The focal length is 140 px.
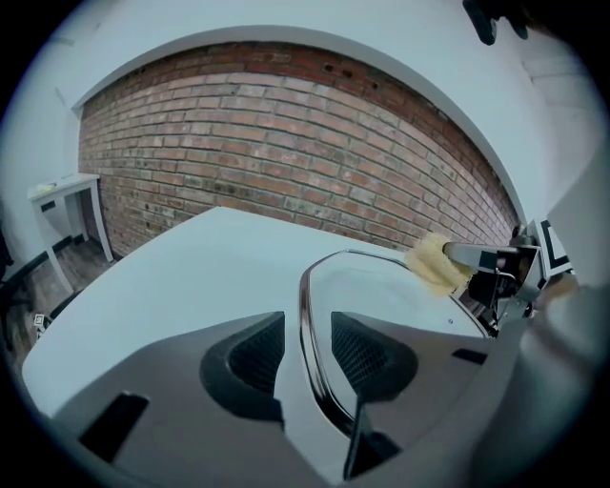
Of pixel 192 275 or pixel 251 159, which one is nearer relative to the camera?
pixel 192 275

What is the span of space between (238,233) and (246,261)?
0.372 feet

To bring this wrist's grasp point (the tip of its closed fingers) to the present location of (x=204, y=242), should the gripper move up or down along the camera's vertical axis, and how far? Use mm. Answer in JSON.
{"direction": "up", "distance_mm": 53}

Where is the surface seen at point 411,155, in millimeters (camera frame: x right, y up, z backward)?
(449, 373, -480)

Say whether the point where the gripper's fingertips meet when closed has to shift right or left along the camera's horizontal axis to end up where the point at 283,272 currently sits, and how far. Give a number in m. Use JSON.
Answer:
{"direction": "left", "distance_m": 0.047}

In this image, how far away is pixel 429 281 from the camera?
6.95 inches

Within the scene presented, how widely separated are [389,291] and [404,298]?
3.8cm

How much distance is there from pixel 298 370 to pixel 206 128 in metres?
0.773

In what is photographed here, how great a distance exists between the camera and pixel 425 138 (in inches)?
17.37

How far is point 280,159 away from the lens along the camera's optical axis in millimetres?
494

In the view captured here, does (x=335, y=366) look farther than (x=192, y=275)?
No

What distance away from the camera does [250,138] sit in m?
0.455

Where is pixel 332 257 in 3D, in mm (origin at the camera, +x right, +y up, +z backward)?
(62, -37, -340)

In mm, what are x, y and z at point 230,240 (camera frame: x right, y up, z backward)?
(-160, 4, -281)

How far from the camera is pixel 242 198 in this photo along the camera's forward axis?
1.808 ft

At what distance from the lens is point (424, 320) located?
20.8 centimetres

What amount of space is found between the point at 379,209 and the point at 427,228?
323 millimetres

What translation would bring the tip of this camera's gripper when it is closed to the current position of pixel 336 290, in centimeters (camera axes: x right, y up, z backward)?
(4.5, -2.9, -12.9)

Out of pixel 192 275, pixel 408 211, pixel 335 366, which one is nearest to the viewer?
pixel 335 366

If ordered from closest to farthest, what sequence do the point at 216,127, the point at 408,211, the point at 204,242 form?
the point at 204,242, the point at 216,127, the point at 408,211

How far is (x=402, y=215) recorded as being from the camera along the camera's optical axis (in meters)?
0.595

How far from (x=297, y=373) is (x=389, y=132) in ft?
2.432

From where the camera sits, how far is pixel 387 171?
51.3 cm

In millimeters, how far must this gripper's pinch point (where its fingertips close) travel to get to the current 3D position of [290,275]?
134

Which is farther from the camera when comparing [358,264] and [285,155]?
[285,155]

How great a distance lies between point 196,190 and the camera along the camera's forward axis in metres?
0.523

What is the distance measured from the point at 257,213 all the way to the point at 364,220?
1.512ft
